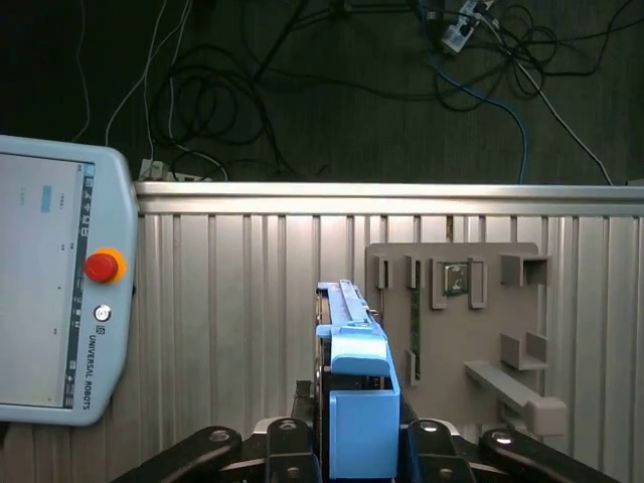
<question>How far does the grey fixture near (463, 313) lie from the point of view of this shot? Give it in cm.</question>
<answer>46.3 centimetres</answer>
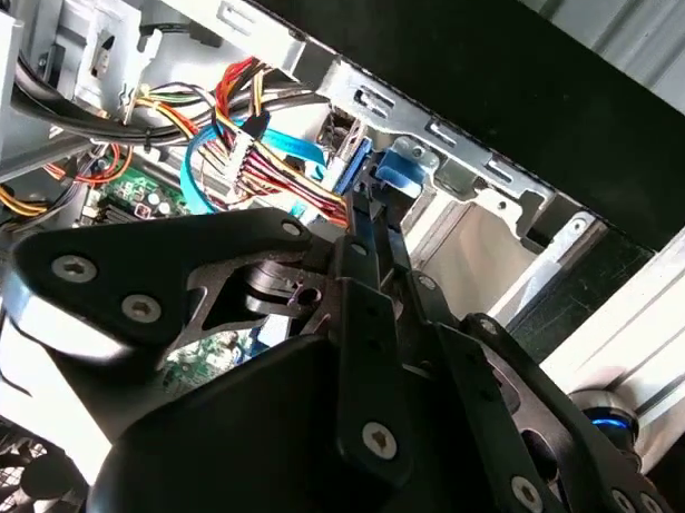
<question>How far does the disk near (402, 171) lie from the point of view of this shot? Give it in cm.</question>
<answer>14.9 centimetres</answer>
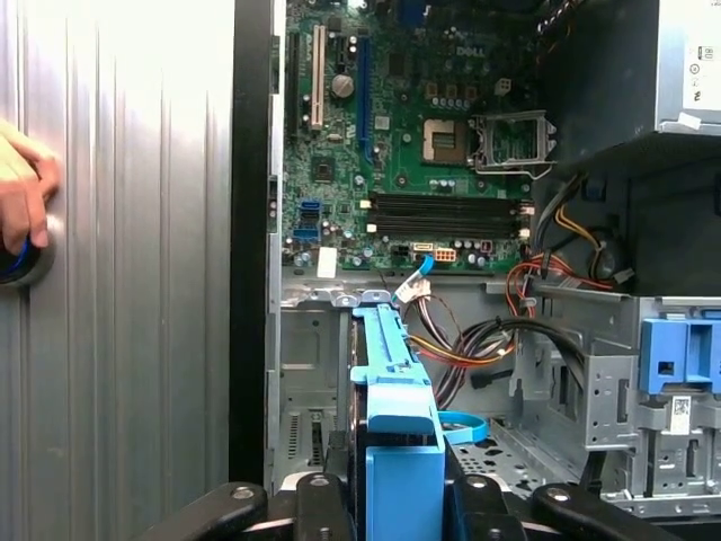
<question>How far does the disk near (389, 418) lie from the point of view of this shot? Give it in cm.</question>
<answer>11.1 centimetres</answer>
